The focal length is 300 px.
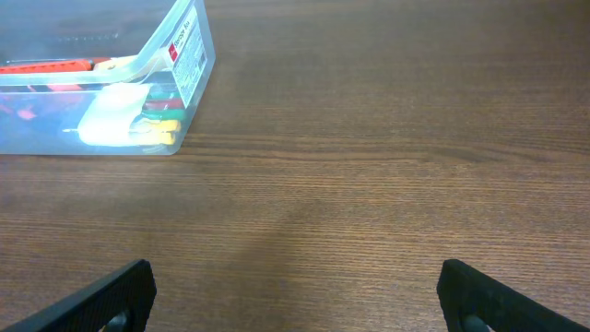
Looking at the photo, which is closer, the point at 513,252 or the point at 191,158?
the point at 513,252

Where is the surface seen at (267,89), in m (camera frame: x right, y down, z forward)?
(-0.027, -0.082, 0.329)

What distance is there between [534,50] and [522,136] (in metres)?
0.148

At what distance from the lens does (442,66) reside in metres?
0.332

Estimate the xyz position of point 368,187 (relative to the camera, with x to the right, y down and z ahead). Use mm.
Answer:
(62, 19, 243)

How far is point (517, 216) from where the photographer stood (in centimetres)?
21.8

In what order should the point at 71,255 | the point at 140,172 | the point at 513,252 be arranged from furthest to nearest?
the point at 140,172 → the point at 71,255 → the point at 513,252

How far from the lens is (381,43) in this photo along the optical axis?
36.8 cm

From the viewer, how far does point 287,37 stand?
0.394 metres

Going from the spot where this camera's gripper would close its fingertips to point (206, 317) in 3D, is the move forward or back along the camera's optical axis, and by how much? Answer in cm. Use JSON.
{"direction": "forward", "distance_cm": 9.8}

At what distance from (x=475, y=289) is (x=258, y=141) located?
0.229 m

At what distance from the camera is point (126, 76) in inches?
7.72

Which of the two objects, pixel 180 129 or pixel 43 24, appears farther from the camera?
pixel 43 24

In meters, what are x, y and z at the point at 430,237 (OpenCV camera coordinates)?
(0.099, 0.052, 0.214)

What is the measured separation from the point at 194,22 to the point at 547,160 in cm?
33.3

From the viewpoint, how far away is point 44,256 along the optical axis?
227 millimetres

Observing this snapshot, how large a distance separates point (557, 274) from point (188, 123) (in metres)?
0.314

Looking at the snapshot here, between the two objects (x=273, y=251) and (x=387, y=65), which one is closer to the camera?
(x=273, y=251)

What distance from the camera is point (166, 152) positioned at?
27.4cm

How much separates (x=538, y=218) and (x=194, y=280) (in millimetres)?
252

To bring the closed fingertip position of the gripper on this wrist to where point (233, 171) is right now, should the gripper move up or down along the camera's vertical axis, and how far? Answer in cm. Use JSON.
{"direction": "up", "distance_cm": 2.9}

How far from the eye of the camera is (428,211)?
226mm

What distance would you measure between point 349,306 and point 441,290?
11.0cm

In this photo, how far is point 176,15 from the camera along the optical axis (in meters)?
0.242

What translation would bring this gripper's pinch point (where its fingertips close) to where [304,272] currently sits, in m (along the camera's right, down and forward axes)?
(0.009, 0.039, 0.111)

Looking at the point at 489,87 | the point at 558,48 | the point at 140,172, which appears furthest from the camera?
the point at 558,48

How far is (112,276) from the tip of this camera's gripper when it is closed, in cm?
5.0
